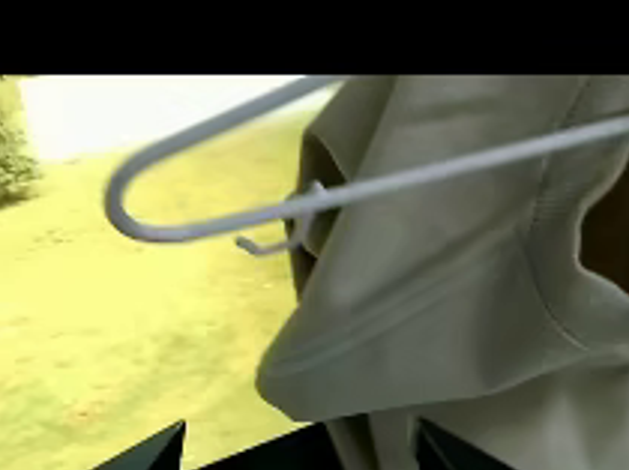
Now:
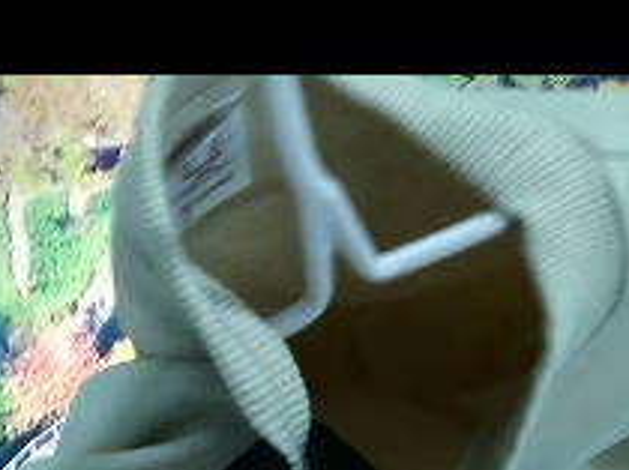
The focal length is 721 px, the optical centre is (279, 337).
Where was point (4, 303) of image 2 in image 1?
out of view
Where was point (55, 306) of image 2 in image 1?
out of view
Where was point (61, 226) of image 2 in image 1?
out of view
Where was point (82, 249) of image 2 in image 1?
out of view
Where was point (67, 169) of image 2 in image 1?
out of view
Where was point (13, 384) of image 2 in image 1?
out of view
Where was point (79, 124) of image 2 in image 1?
out of view
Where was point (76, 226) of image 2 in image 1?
out of view
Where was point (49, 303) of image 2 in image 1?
out of view
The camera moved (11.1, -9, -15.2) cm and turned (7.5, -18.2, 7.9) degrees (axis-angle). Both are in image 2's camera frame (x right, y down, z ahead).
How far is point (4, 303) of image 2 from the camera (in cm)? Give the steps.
In image 1: out of view, so can't triangulate
Depth by eye ~ 54.9 cm
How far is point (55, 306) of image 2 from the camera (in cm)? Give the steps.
In image 1: out of view, so can't triangulate
Depth by eye ~ 54.8 cm
